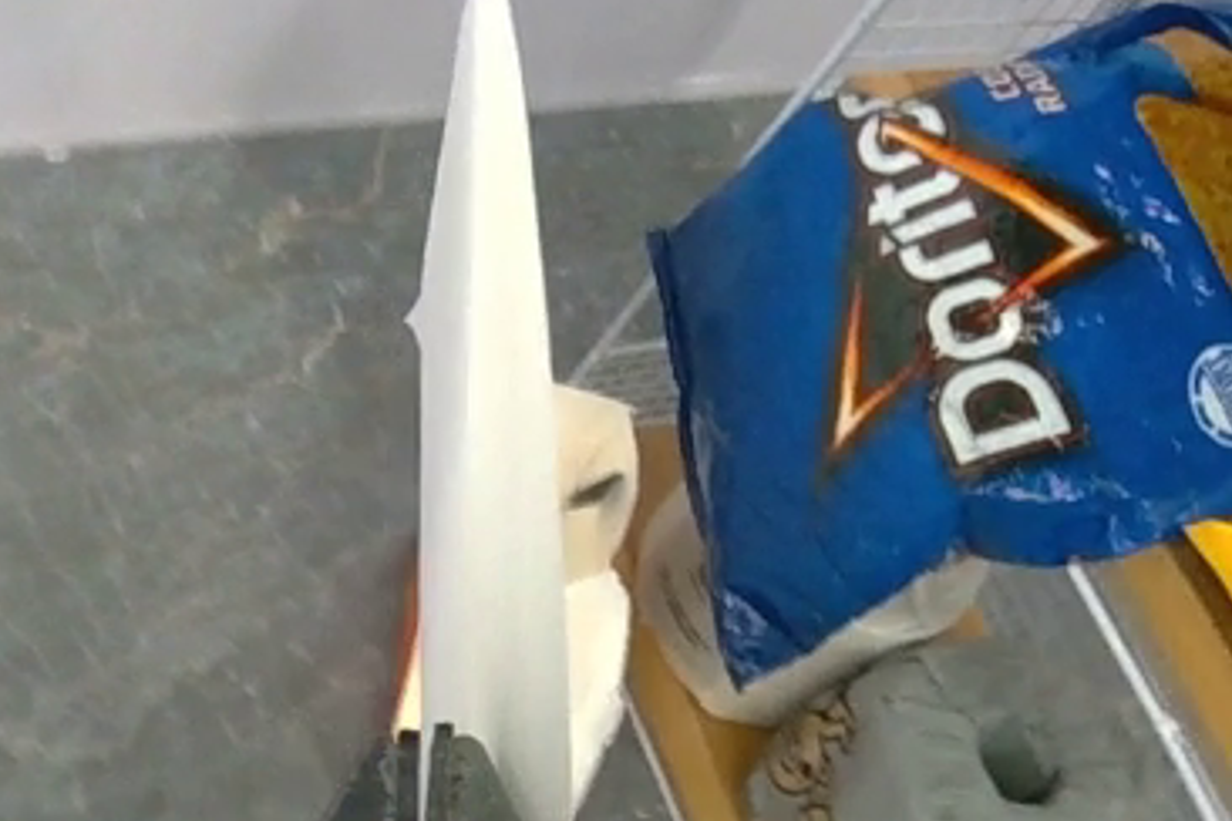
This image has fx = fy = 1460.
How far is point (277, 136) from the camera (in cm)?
69.5
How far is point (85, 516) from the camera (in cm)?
58.4
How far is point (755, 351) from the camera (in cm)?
44.0
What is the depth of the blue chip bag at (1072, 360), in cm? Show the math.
Physical span ≈ 14.6 cm
Edge pixels: (976, 76), (1136, 547)
Span in the image = √((1136 - 976)² + (547 - 76)²) = 497 px
Distance from the camera = focal length × physical span / span in the image = 1460 × 14.6 / 497 = 42.9 cm
